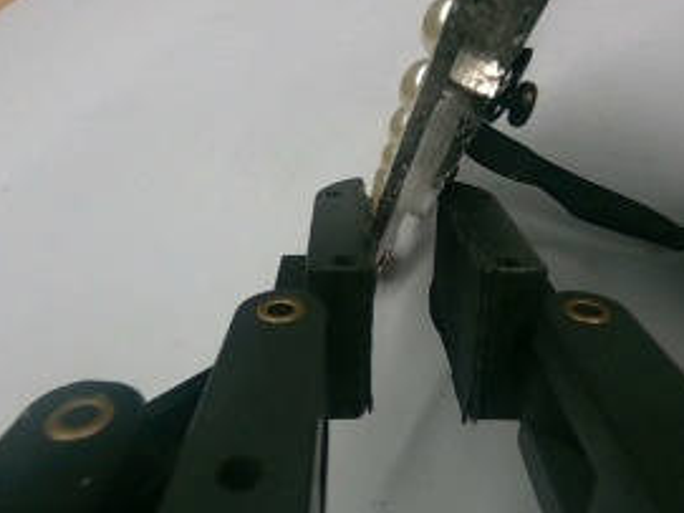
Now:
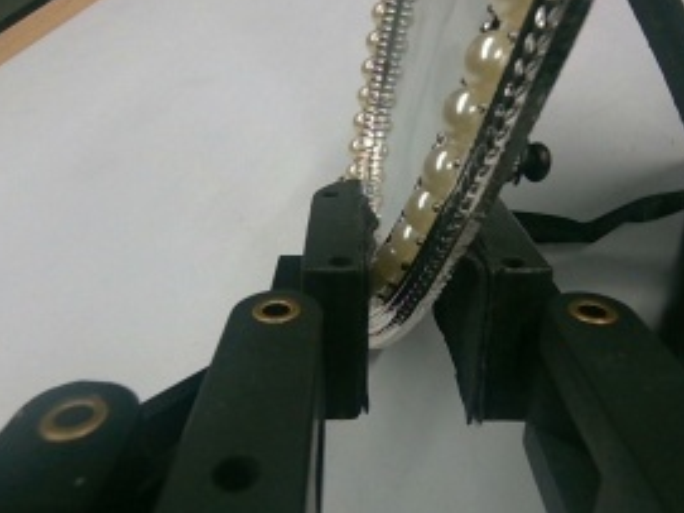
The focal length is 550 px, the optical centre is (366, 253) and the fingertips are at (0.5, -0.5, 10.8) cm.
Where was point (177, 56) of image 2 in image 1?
out of view
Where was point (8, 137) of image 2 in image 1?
[21, 79]
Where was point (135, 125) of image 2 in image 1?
[155, 64]
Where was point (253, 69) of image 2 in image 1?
[279, 6]
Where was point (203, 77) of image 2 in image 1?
[225, 14]
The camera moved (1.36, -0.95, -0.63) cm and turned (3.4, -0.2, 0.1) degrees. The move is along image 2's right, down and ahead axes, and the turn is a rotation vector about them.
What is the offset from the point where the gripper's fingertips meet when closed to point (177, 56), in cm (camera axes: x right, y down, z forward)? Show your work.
Same point in image 1: out of view, so can't triangulate
Estimated depth ~ 28.6 cm
Right of the camera = (x - centre x) * depth / focal length = (177 - 366) * 28.6 / 550 = -9.8 cm
Down from the camera = (y - centre y) * depth / focal length = (56 - 253) * 28.6 / 550 = -10.2 cm
From the fingertips = (right, down, depth) - fingertips = (-9.8, -10.2, 28.6) - (0.5, -0.5, 10.8) = (-10.3, -9.7, 17.8) cm
Between the fingers? no
